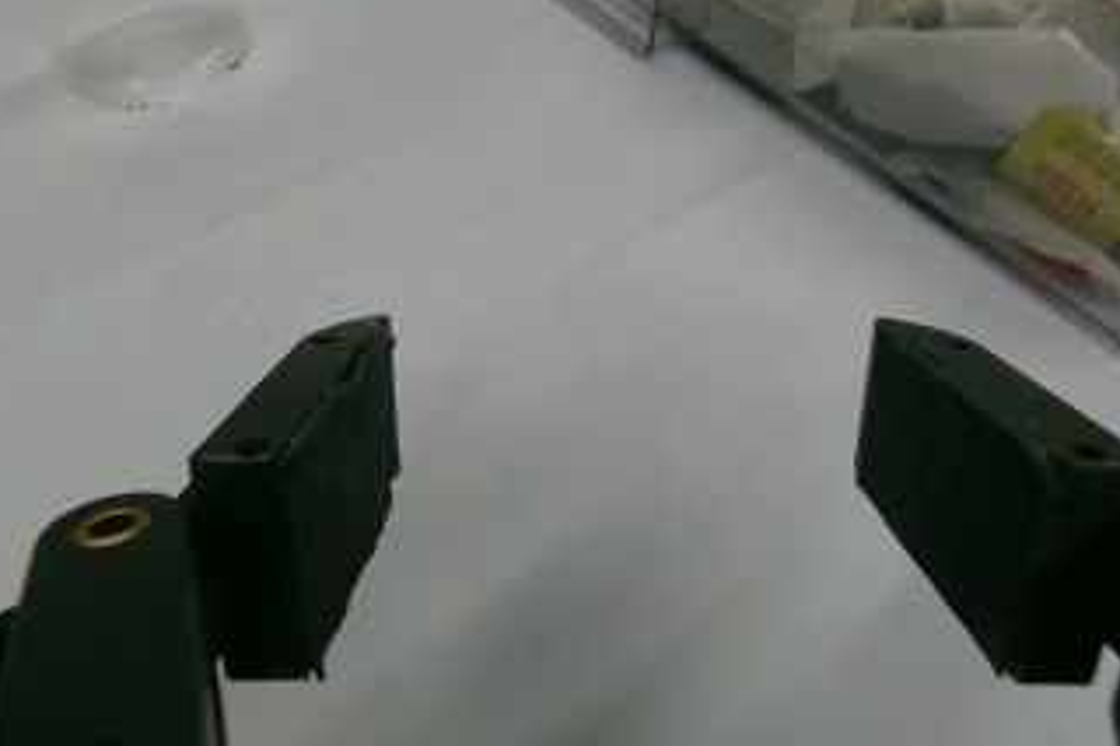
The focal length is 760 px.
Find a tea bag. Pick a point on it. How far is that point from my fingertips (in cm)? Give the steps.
Where the fingertips would meet: pixel (625, 369), depth ~ 11.2 cm
Tea bag: pixel (946, 89), depth ~ 15.9 cm
Ahead = object depth - fingertip depth = 15.9 - 11.2 = 4.7 cm
Right of the fingertips ~ 7.2 cm
Down from the fingertips ~ -5.6 cm
Straight-line distance = sqrt(ahead**2 + right**2 + down**2) = sqrt(4.7**2 + 7.2**2 + (-5.6)**2) = 10.3 cm
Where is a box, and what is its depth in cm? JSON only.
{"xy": [1037, 57], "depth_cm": 14.1}
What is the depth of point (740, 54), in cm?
19.9
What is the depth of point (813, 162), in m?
0.19
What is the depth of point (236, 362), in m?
0.16
